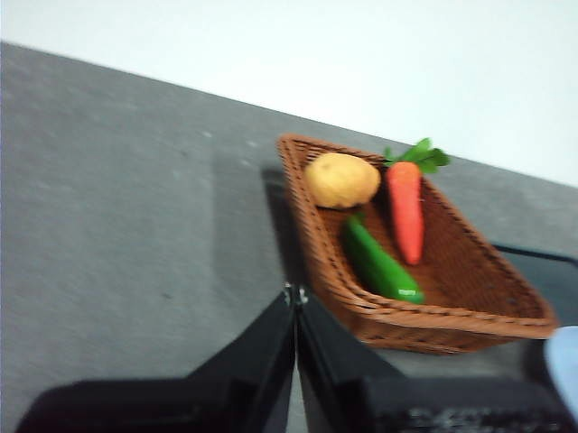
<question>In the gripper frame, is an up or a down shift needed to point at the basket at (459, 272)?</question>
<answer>down</answer>
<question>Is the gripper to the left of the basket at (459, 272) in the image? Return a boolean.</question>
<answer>True</answer>
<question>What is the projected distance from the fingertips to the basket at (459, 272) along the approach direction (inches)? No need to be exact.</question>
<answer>9</answer>
